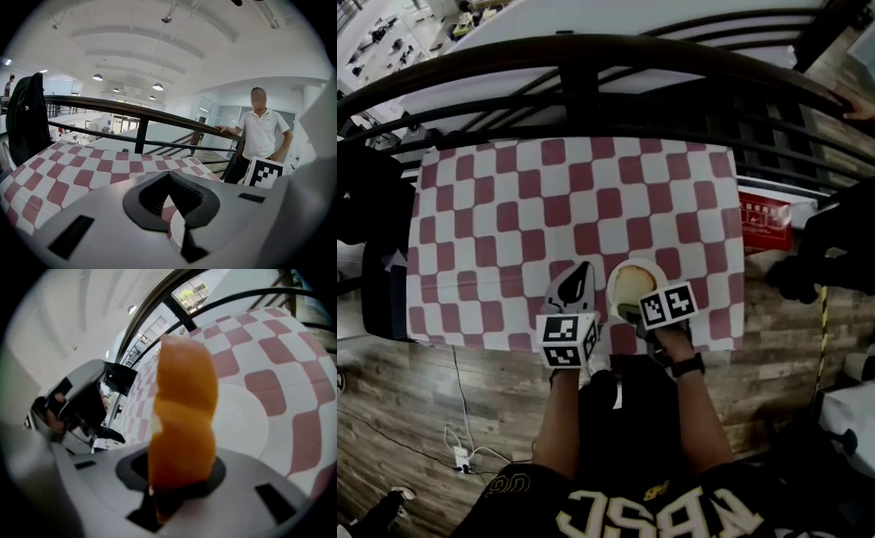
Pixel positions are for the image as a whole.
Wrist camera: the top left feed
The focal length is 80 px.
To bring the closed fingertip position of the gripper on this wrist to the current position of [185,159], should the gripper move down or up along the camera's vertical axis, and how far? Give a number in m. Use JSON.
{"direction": "down", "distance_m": 0.130}

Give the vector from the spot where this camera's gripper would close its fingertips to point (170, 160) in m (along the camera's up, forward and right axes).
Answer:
(-0.116, 0.377, 0.002)

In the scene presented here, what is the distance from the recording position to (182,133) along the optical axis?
223.1 cm

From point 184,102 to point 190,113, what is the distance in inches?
30.10

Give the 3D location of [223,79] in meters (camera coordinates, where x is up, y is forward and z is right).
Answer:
(1.337, 1.512, 1.386)

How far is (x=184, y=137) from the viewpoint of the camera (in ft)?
7.335

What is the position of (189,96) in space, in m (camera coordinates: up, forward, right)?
(1.660, 3.271, 0.934)

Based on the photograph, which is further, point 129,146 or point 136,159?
point 129,146

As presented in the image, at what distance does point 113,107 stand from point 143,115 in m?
0.196

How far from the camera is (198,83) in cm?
252.5

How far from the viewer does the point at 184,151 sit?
2.381m

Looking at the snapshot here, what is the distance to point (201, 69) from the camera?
2.372m

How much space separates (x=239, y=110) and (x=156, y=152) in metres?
3.777

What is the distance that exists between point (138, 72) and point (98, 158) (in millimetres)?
5383

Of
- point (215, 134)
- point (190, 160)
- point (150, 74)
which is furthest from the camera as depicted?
point (150, 74)

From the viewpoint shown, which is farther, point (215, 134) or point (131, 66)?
point (131, 66)

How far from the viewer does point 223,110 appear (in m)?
3.475

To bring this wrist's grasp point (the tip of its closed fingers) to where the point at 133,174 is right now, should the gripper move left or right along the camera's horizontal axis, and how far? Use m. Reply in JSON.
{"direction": "left", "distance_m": 0.152}

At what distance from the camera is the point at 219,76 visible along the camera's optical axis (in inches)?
64.04

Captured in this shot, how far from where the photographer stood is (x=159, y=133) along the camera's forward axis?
203.0 centimetres

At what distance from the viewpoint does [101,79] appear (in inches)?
104.76

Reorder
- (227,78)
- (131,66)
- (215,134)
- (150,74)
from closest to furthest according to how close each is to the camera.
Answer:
(215,134)
(227,78)
(131,66)
(150,74)

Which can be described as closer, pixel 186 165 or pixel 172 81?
pixel 186 165

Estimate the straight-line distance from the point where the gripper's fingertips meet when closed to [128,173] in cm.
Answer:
27.8

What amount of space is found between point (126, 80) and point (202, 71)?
4.842 m

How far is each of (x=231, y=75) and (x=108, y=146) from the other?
3.444 metres

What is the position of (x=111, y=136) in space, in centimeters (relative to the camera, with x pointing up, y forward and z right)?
(-2.2, 48.5, -39.9)
